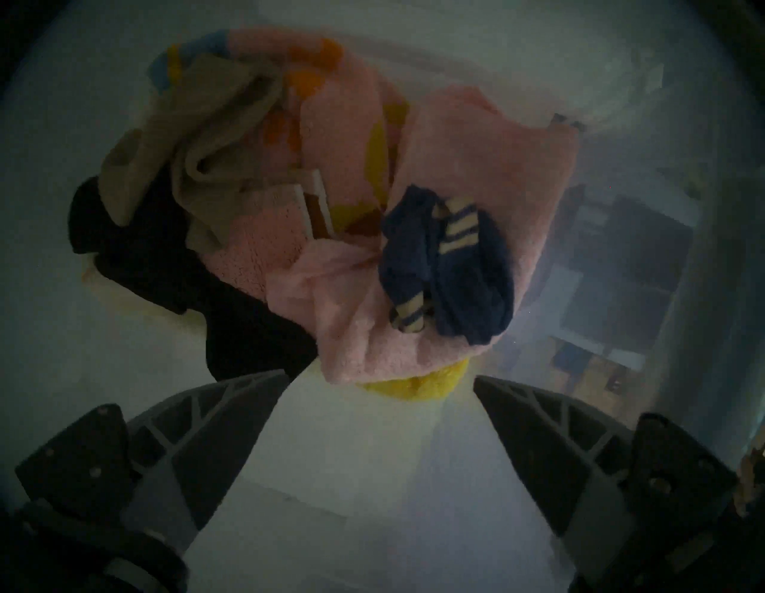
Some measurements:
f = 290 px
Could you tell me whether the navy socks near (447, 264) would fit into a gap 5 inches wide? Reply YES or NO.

YES

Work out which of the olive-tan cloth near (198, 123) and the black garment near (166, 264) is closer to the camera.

The olive-tan cloth is nearer the lens.

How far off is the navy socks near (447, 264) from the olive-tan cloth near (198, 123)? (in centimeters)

Around 17.5 centimeters.

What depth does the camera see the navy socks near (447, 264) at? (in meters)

It's roughly 0.164 meters from the lens.

